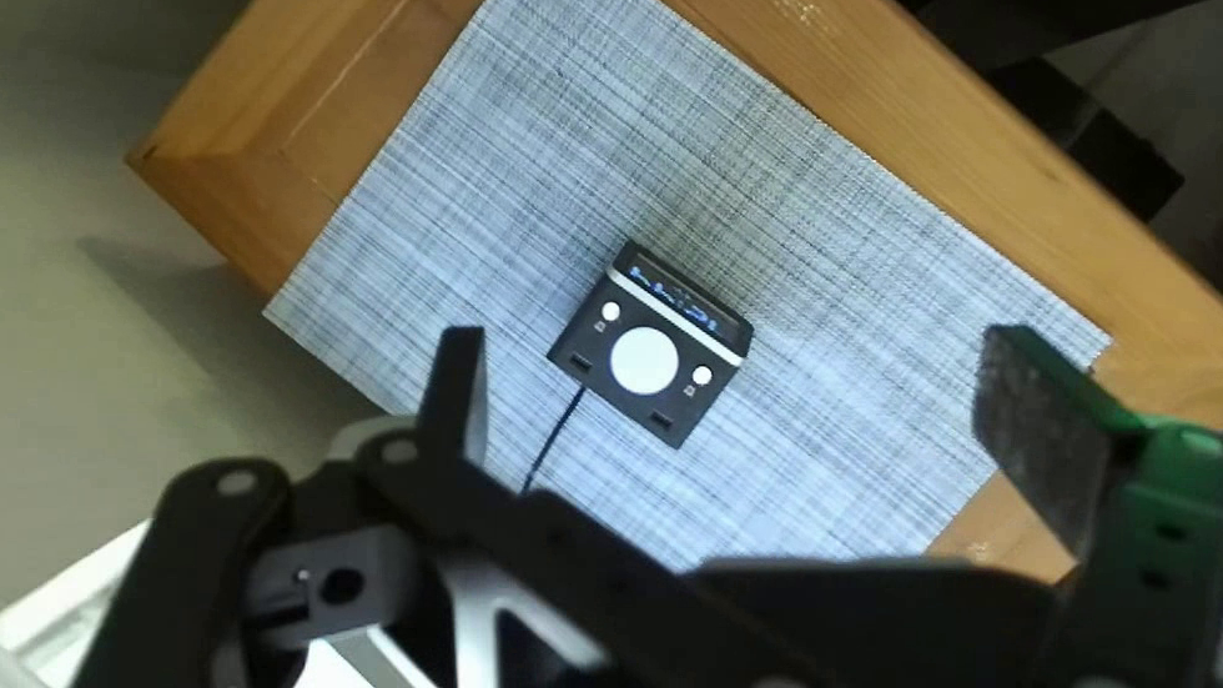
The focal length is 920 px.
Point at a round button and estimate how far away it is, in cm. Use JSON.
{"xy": [642, 352], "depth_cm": 53.1}
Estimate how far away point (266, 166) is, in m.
0.636
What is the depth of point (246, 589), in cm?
9.4
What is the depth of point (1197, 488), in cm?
10.7
